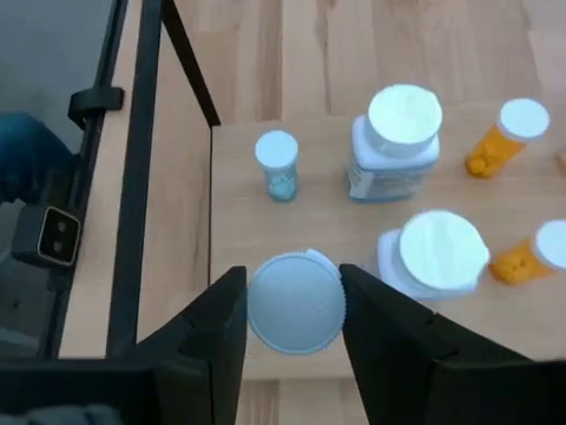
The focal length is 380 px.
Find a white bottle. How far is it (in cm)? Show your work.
Position in the image: (395, 131)
Edges: (352, 140), (439, 147)
Span in the image = √((439 - 352)² + (147 - 140)²) = 87 px
Actual span ≈ 5.0 cm
Depth = focal length · actual span / span in the image = 380 · 5.0 / 87 = 21.8 cm
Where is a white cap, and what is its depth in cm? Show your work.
Position in the image: (295, 291)
Edges: (296, 253), (296, 354)
Span in the image = 354 - 253 = 101 px
Actual span ≈ 2.6 cm
Depth = focal length · actual span / span in the image = 380 · 2.6 / 101 = 9.8 cm
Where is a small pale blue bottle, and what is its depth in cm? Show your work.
Position in the image: (277, 149)
Edges: (261, 165), (295, 165)
Span in the image = 295 - 261 = 34 px
Actual span ≈ 2.1 cm
Depth = focal length · actual span / span in the image = 380 · 2.1 / 34 = 23.5 cm
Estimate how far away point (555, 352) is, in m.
0.231
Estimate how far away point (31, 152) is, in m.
0.677
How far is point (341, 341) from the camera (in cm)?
24.9
